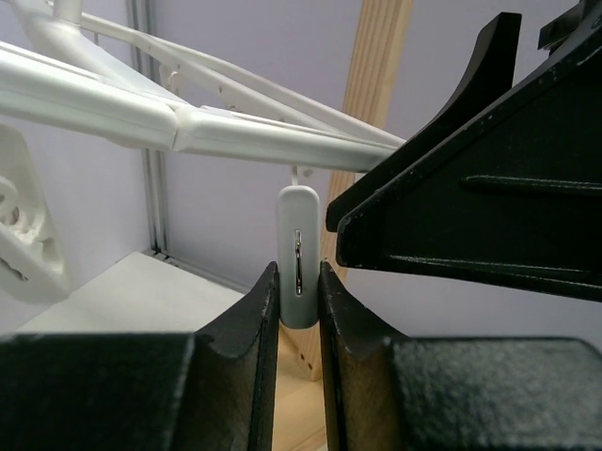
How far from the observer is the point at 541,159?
91 millimetres

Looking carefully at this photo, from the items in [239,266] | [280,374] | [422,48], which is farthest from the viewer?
[239,266]

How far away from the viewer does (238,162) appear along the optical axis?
27.03 inches

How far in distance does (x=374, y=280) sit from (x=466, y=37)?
0.413m

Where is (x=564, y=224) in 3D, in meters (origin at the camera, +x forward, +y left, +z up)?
(0.092, -0.066, 0.001)

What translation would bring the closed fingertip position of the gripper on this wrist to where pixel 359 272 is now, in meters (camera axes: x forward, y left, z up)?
(0.541, -0.106, -0.066)

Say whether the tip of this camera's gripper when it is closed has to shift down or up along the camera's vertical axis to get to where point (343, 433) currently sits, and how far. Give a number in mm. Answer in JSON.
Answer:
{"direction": "down", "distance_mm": 23}

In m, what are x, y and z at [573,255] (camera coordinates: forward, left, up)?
(0.093, -0.069, -0.007)

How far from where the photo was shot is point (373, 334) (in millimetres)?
79

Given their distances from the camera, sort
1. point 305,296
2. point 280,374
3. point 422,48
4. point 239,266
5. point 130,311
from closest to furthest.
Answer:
point 305,296
point 422,48
point 280,374
point 130,311
point 239,266

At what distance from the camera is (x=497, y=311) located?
61.7 centimetres

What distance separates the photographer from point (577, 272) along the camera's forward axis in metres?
0.091

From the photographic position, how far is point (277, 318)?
0.384ft

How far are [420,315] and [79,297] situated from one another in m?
0.624

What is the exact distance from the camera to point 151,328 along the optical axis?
24.65 inches

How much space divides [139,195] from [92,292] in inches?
8.28

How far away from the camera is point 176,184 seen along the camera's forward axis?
0.767 metres

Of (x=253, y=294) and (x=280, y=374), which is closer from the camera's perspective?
(x=253, y=294)

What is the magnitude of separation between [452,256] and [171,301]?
66.8 centimetres

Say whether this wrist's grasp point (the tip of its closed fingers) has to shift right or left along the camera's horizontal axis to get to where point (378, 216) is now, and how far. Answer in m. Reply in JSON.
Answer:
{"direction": "right", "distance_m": 0.022}

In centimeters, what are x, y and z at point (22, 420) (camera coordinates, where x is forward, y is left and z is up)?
(3.0, 2.3, -1.6)

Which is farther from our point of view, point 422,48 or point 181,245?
point 181,245

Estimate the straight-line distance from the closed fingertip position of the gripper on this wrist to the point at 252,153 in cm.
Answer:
5.2

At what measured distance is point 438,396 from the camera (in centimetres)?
3.1

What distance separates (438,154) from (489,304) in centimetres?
61.2

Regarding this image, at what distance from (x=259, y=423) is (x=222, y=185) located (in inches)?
26.71

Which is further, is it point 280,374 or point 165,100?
point 280,374
